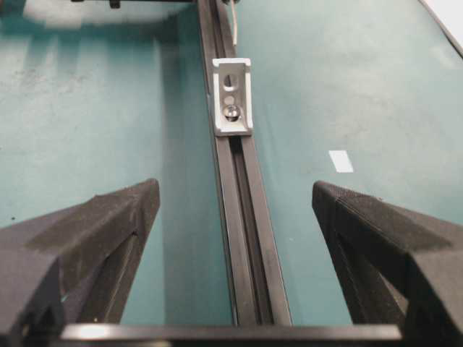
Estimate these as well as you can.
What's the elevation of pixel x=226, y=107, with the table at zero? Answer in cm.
4.2 cm

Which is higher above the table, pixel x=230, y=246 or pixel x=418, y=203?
pixel x=230, y=246

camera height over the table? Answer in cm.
19.2 cm

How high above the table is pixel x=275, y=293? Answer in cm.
3.7 cm

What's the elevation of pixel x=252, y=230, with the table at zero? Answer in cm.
3.4 cm

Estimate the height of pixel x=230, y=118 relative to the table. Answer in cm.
3.9 cm

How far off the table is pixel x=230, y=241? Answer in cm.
3.6 cm

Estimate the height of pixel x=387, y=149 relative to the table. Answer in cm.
0.0 cm

